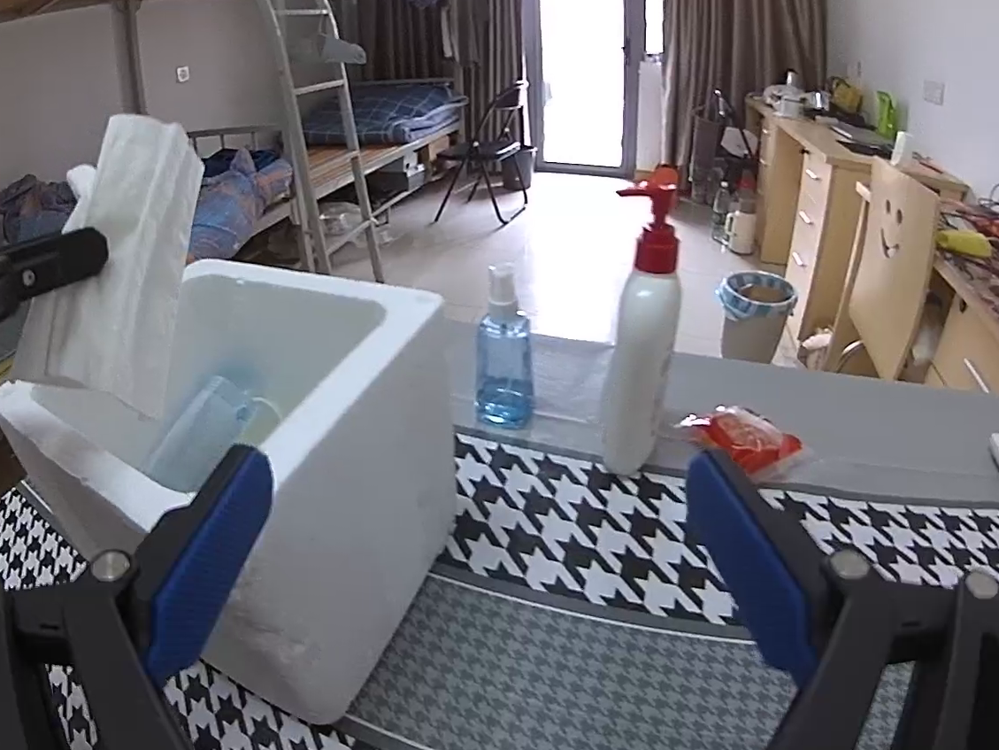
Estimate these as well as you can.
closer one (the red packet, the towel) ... The towel.
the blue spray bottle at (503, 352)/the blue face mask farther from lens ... The blue spray bottle.
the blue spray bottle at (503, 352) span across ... 41 millimeters.
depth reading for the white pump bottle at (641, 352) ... 321 millimeters.
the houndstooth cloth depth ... 311 millimeters.
